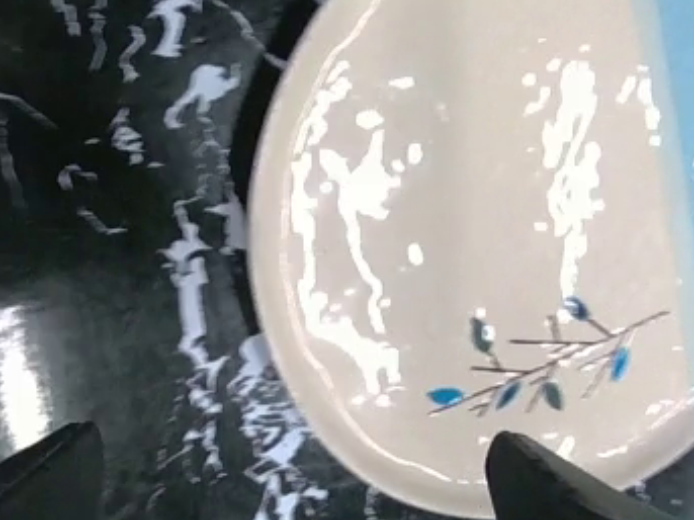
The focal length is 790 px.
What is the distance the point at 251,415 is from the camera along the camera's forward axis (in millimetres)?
245

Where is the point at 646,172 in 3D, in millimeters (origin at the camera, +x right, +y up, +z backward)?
(97, 28, -265)

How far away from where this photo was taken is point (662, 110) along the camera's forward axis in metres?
0.261

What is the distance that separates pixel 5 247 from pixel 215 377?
7.1 centimetres

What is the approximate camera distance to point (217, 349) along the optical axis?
0.236 m

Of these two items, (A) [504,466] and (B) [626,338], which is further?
(B) [626,338]

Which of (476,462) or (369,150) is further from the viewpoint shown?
(476,462)

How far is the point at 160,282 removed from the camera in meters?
0.226

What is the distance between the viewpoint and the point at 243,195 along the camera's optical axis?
0.748 ft

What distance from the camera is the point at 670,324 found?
11.36 inches

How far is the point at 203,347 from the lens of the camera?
0.235 meters

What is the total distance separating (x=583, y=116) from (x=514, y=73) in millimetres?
27

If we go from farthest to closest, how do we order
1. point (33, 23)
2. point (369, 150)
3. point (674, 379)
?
point (674, 379) → point (369, 150) → point (33, 23)

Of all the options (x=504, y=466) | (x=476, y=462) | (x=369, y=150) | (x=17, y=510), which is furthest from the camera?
(x=476, y=462)

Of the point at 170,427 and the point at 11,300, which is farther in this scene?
the point at 170,427

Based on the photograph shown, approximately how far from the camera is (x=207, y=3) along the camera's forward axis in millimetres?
212

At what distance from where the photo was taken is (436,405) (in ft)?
0.862

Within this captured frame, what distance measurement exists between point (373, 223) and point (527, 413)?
0.090 m

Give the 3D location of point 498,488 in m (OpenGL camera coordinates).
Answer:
(0.028, -0.042, -0.144)

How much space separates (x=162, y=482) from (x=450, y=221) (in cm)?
12.2

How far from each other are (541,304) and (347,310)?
6.9cm

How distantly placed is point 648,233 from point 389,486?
0.400 ft

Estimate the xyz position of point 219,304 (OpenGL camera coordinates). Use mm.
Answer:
(-38, -13, -233)
